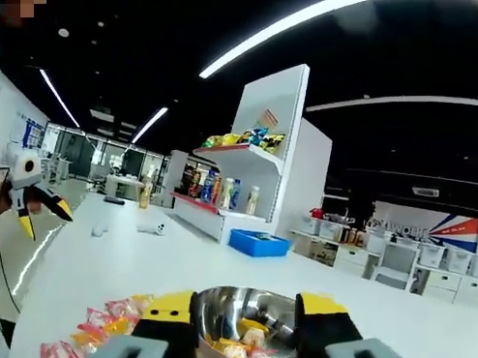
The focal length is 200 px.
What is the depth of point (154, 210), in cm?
146.7
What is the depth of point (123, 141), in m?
6.174
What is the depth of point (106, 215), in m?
0.853
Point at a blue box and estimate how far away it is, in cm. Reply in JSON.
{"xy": [245, 241], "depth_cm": 95.1}
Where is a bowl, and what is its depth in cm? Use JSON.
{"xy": [224, 306], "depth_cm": 29.9}
